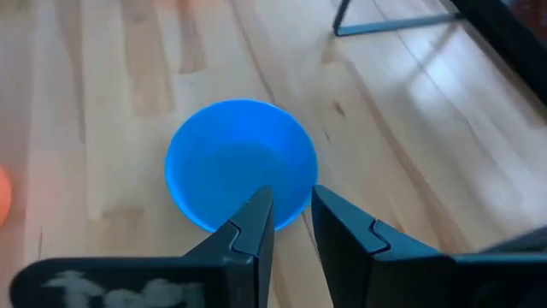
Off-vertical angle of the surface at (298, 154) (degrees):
19°
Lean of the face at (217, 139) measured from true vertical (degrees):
25°
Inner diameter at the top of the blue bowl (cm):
11 cm
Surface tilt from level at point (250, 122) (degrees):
69°
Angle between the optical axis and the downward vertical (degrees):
28°
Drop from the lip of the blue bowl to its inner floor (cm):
4 cm
